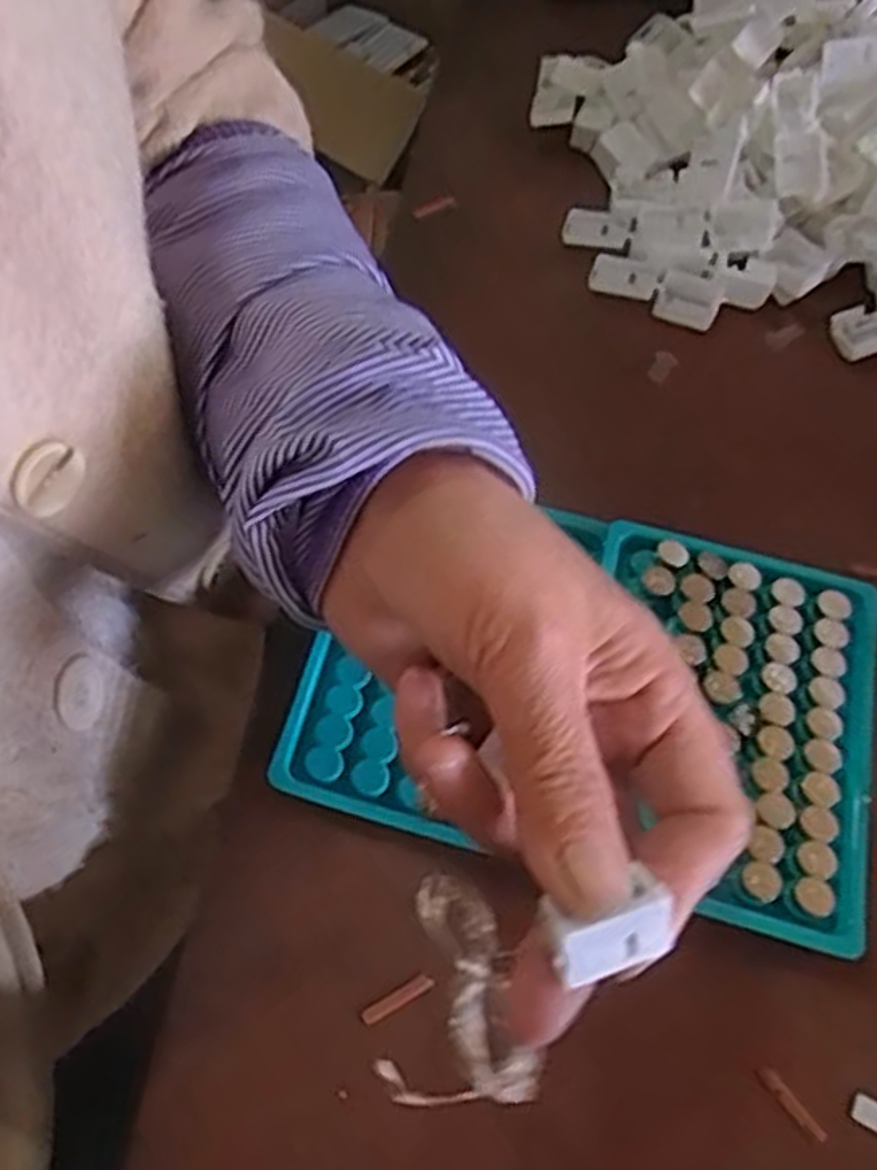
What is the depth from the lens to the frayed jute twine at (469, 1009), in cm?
24.0
